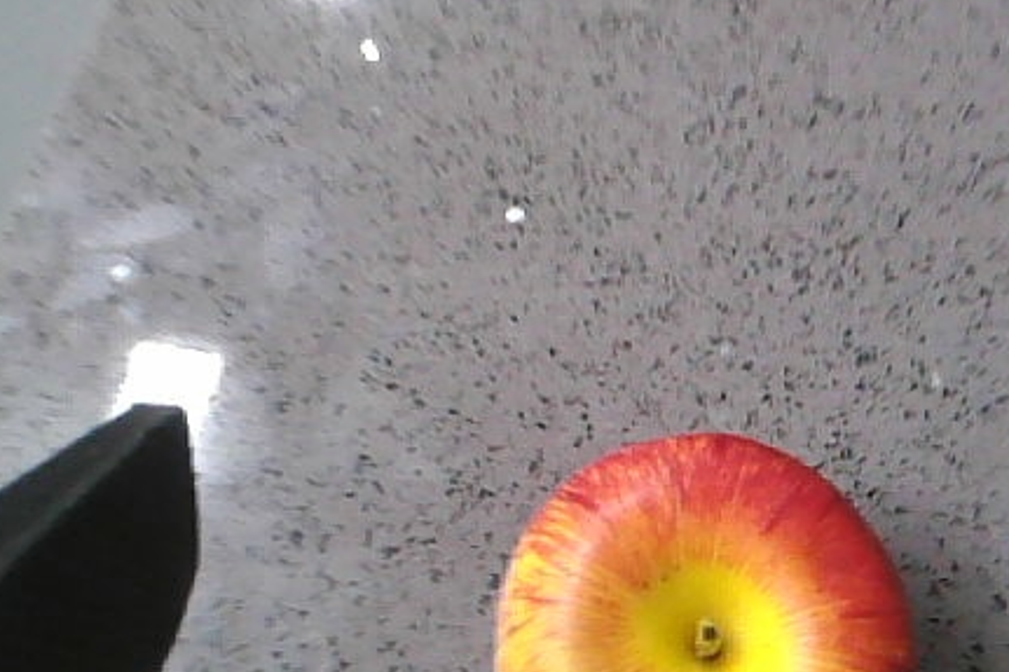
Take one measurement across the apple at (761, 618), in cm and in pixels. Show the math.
Actual size ≈ 6.8 cm
Edge pixels: (499, 618), (909, 618)
Size in pixels = 909 − 499 = 410 px
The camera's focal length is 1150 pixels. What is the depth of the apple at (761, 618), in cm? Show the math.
Depth = focal length × actual size / size in pixels = 1150 × 6.8 / 410 = 19.1 cm
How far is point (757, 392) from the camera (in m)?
0.270
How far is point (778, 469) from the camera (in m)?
0.201
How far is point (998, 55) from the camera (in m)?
0.313
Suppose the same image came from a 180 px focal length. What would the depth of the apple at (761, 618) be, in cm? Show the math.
Depth = focal length × actual size / size in pixels = 180 × 6.8 / 410 = 3.0 cm
